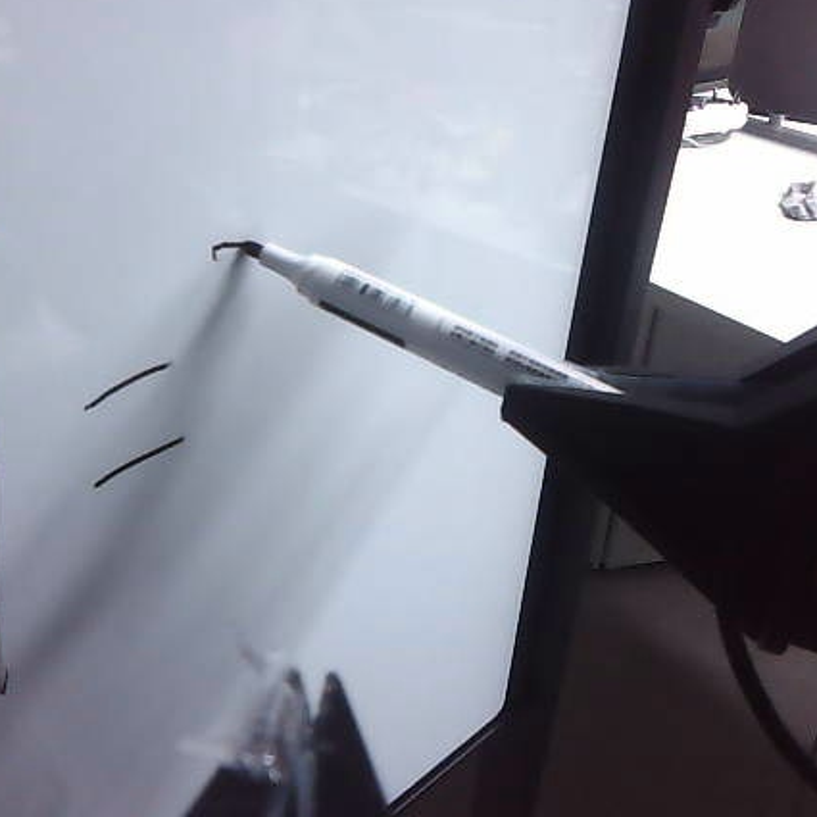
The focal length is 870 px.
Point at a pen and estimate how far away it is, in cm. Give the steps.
Position in the image: (414, 320)
Edge pixels: (224, 242), (544, 383)
Size in the image = sqrt((544 - 224)^2 + (383 - 242)^2) = 350 px
Actual size: about 10.3 cm
Depth = focal length * actual size / size in the image = 870 * 10.3 / 350 = 25.6 cm
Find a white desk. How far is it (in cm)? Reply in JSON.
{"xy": [798, 241], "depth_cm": 104.6}
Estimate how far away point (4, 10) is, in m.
0.192
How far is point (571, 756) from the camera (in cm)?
126.5
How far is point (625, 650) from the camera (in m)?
1.431
